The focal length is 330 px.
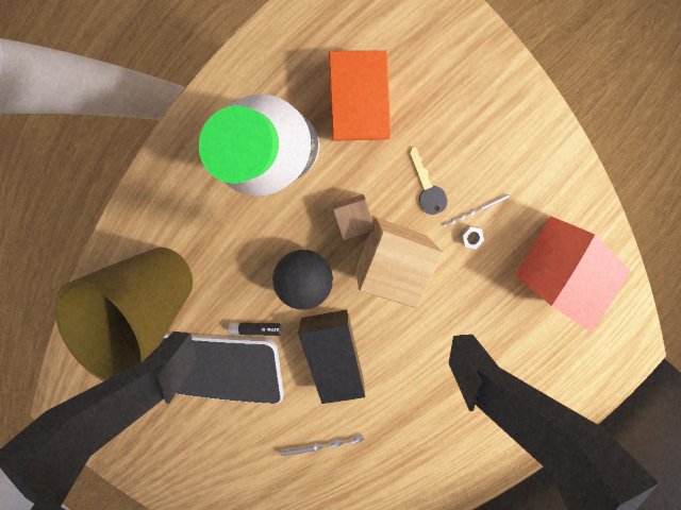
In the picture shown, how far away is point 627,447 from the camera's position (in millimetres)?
290

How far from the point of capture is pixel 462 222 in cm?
24.0

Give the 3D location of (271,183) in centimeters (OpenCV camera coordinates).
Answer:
(-3.1, -3.3, 14.5)

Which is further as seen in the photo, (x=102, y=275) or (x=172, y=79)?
(x=172, y=79)

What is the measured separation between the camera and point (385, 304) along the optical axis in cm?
26.1

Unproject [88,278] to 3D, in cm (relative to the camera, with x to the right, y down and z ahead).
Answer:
(-14.6, 1.4, 15.2)

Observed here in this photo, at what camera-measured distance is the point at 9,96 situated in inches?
7.78

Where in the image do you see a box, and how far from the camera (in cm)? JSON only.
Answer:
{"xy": [332, 356], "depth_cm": 24.8}

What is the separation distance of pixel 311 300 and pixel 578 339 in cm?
28.3

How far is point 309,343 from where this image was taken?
24.4cm

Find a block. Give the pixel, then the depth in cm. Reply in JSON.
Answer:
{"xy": [397, 264], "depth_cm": 20.6}

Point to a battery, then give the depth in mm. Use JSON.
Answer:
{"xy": [255, 328], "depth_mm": 258}

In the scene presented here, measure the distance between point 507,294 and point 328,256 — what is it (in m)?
0.157

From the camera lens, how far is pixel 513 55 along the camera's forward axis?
19.7 cm

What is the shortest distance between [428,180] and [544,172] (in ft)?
0.336

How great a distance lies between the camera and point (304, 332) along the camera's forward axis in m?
0.242

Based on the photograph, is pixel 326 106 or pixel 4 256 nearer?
pixel 326 106

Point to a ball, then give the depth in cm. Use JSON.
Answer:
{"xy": [302, 279], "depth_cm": 21.0}

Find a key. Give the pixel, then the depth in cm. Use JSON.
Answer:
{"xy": [429, 191], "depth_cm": 23.0}

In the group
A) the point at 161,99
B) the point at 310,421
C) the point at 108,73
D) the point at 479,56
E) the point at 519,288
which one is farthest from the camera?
the point at 161,99

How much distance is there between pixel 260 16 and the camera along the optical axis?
0.627 feet

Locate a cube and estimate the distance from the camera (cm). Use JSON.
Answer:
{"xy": [353, 217], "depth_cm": 21.6}

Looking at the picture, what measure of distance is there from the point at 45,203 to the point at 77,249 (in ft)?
0.849
